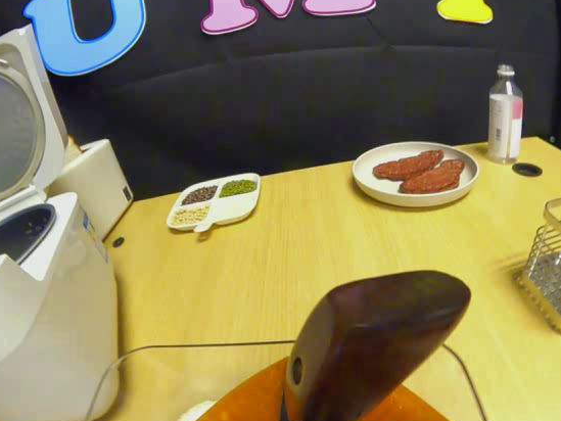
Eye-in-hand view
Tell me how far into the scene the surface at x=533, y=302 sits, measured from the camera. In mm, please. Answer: It's about 236 mm away.
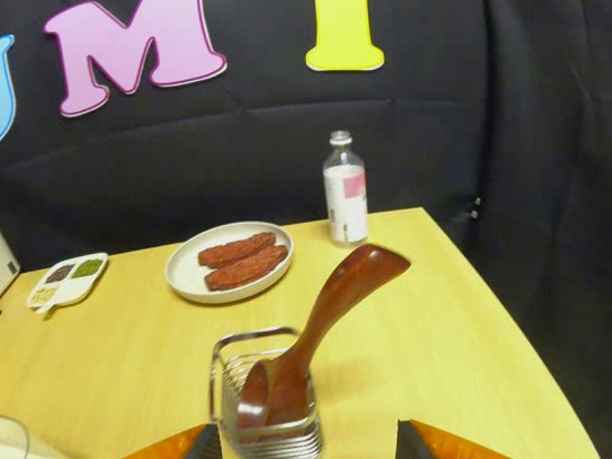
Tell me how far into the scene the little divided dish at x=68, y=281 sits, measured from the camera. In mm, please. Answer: It's about 560 mm away.
